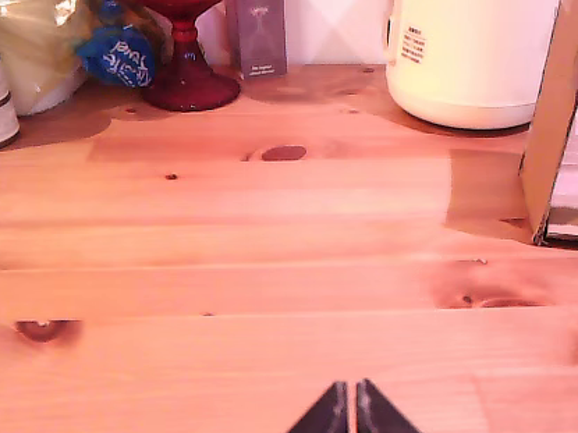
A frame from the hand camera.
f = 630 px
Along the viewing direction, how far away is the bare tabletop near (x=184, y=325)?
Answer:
about 0.331 m
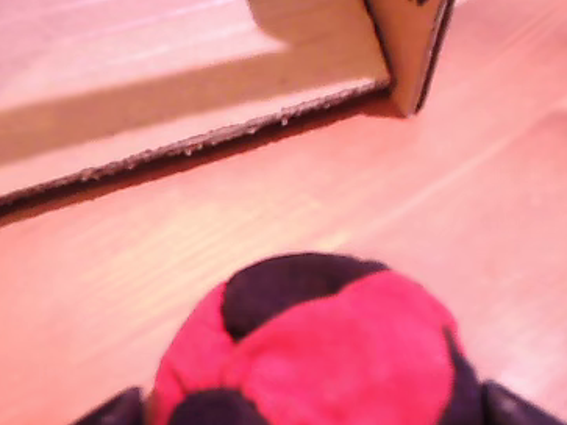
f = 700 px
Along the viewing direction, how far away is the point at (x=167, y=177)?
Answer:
about 0.176 m
